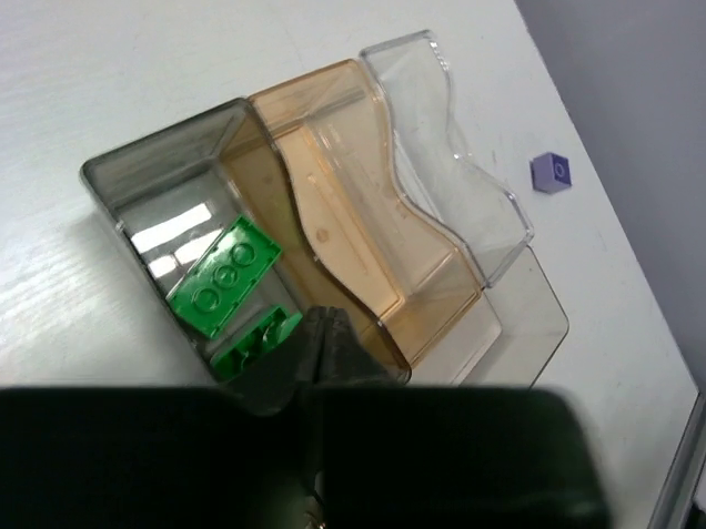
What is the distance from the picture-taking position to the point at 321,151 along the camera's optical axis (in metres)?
0.300

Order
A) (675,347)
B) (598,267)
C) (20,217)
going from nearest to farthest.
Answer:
(20,217) → (598,267) → (675,347)

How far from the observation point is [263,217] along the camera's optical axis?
0.249 m

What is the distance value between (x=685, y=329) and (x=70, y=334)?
70.7cm

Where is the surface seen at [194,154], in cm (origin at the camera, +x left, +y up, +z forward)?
(8.4, 5.9, 23.0)

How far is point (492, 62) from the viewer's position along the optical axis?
439mm

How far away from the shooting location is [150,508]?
28mm

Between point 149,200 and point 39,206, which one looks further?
point 149,200

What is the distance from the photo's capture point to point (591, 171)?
51.2 centimetres

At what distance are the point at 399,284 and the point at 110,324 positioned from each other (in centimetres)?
18.6

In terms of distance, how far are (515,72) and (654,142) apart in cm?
20.2

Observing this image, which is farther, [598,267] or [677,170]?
[677,170]

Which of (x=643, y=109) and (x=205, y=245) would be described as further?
(x=643, y=109)

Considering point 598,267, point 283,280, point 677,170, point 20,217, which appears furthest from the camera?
point 677,170

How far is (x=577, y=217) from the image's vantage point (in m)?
0.476

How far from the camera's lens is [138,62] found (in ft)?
0.794

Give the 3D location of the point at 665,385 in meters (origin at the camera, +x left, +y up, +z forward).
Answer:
(-0.373, -0.145, 0.522)

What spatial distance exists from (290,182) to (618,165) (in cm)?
50.7

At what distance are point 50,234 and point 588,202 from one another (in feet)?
1.665

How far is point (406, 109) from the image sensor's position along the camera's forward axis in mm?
332

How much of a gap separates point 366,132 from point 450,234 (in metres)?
0.080

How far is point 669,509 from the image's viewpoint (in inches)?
18.86

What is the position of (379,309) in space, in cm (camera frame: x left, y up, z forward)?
(-1.8, -3.2, 30.5)
